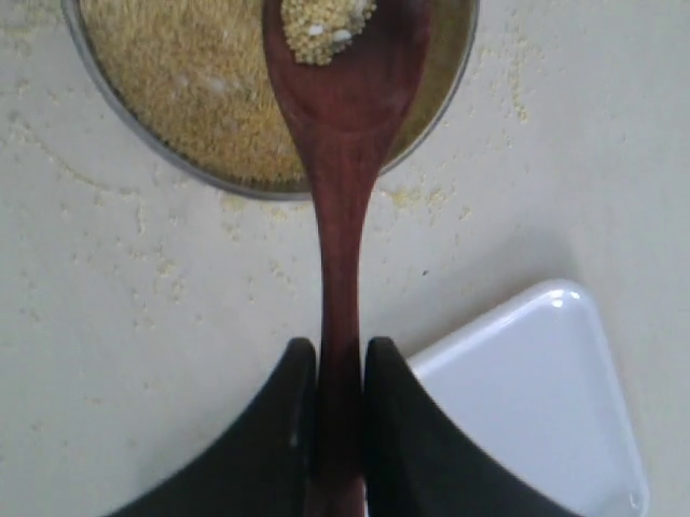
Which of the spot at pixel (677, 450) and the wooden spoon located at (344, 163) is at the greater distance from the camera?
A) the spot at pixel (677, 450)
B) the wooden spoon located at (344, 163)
A
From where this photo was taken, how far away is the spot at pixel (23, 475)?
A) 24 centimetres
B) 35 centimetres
A
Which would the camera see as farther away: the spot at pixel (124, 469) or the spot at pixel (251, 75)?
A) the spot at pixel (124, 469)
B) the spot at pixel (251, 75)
A
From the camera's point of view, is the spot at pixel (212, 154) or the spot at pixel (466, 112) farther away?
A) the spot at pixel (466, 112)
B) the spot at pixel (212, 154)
A
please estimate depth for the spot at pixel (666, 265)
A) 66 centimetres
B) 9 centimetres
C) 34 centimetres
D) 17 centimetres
C
